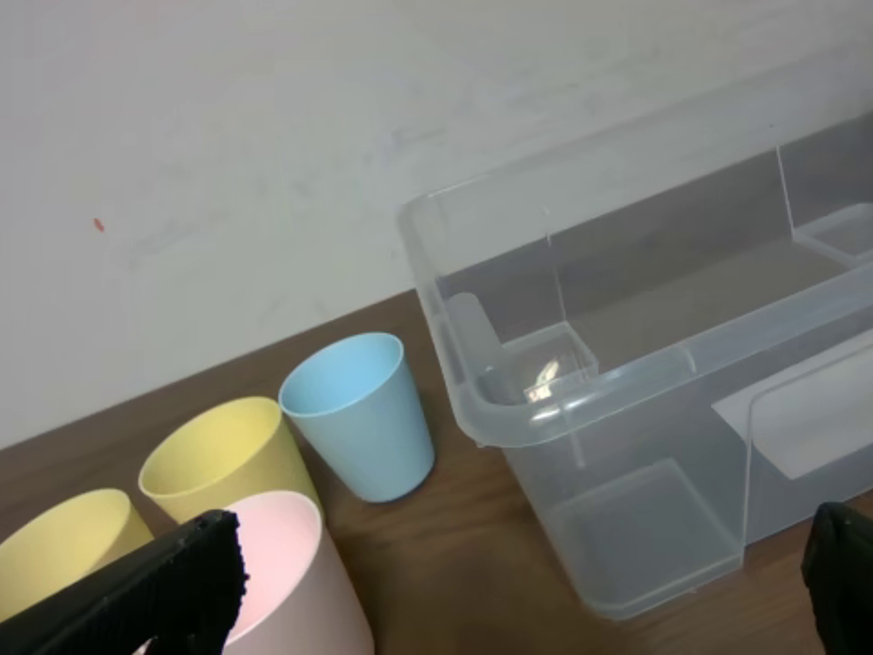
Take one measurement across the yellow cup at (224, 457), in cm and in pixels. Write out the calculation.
True size ≈ 8.2 cm
Opposite edges: (140, 471), (295, 447)
Apparent size = √((295 − 140)² + (471 − 447)²) = 157 px
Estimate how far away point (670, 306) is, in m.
0.45
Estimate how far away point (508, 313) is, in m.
0.46
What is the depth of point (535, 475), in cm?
20.7
